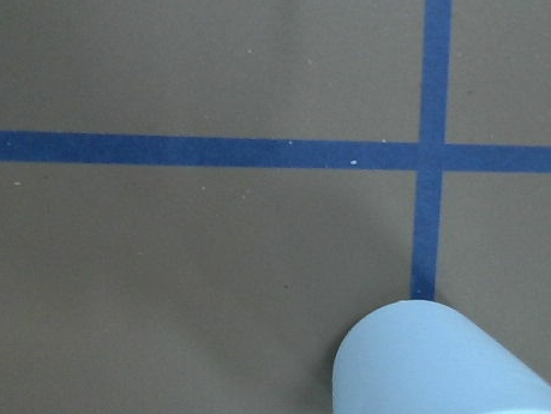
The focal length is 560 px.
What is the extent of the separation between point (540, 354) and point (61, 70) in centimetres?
20.6

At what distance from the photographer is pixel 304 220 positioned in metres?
0.199

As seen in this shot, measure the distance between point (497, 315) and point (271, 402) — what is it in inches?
3.66

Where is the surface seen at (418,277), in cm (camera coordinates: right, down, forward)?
(5.4, 2.7, 20.7)

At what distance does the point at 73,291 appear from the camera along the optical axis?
0.194m

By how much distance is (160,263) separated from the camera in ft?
0.643

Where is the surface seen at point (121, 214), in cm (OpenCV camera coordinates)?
(-5.2, 0.2, 19.2)

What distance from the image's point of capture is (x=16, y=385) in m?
0.197

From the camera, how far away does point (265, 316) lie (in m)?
0.203

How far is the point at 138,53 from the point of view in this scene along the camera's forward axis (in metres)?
0.186

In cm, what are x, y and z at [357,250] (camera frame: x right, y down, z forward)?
(3.0, 1.6, 20.3)

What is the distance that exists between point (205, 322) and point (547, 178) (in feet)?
0.455

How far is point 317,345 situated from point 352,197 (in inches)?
2.22

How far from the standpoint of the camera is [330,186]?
0.199 m

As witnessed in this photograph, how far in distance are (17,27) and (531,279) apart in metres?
0.203

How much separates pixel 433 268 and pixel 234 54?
10.6cm

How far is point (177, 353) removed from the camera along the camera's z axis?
201mm

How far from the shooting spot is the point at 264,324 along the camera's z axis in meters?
0.203
